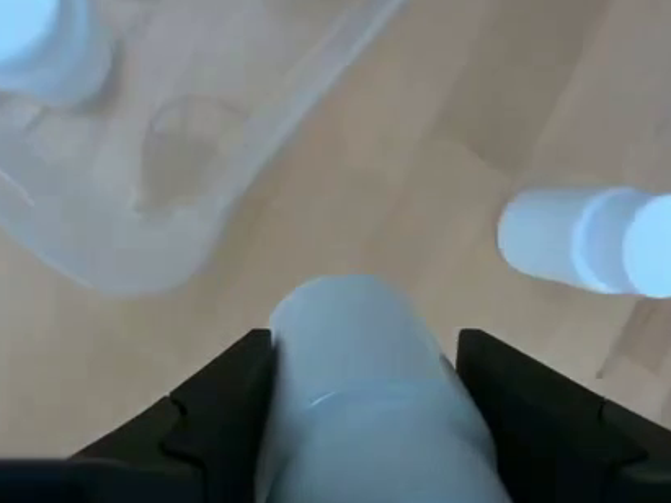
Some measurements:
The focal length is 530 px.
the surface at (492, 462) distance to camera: 3.1 in
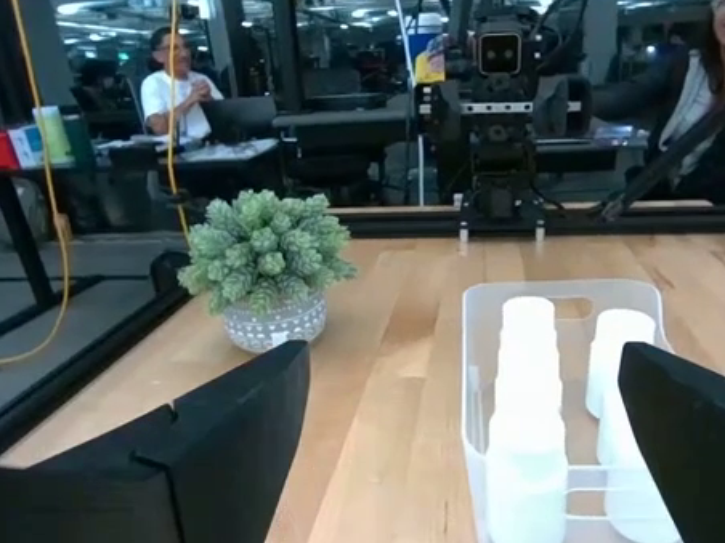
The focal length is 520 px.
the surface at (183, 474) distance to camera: 2.7 in
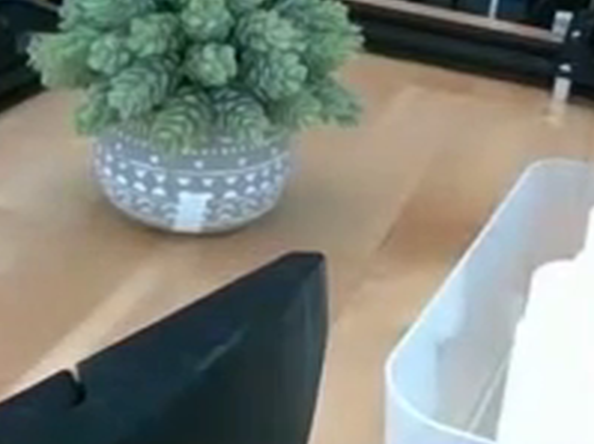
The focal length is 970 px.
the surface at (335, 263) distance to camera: 18.8 in
